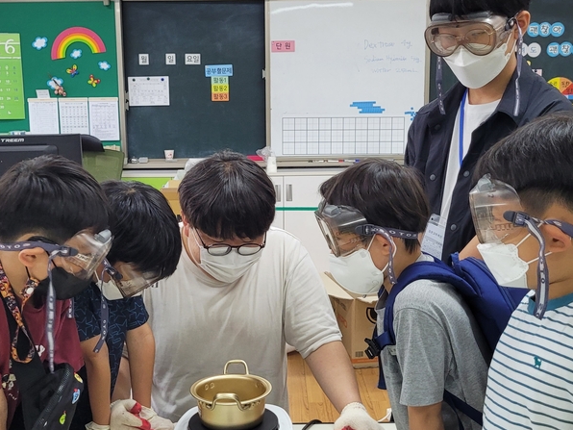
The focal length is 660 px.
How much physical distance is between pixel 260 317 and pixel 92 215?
0.65m

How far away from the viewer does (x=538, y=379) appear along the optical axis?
907 mm

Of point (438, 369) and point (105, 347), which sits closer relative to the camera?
point (438, 369)

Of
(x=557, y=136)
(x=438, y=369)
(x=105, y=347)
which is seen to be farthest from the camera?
(x=105, y=347)

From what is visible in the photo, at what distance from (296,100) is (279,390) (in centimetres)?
311

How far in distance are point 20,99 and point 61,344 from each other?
3.74m

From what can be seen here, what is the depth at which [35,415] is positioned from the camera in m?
1.15

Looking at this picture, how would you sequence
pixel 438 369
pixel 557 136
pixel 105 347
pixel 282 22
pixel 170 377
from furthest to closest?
1. pixel 282 22
2. pixel 170 377
3. pixel 105 347
4. pixel 438 369
5. pixel 557 136

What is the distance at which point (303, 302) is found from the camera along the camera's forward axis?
1702 millimetres

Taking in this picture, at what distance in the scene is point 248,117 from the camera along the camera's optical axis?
4669 millimetres

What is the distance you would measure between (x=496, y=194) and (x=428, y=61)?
3.83 m

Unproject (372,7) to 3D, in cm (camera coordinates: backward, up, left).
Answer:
(-447, 139, -57)

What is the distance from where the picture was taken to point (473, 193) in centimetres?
97

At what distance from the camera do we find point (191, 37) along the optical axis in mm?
4541

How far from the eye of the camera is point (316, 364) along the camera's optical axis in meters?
1.63

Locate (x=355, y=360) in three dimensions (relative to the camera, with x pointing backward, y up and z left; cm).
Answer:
(-351, -77, -36)

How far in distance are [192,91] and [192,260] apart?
313 centimetres

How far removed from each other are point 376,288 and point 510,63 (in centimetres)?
76

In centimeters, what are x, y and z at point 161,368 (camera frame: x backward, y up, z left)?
(-167, -39, 32)

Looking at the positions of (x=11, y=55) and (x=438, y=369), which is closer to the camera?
(x=438, y=369)

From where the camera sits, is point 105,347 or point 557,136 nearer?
point 557,136

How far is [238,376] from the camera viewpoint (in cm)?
129

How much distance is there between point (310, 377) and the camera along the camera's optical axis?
3.43 meters
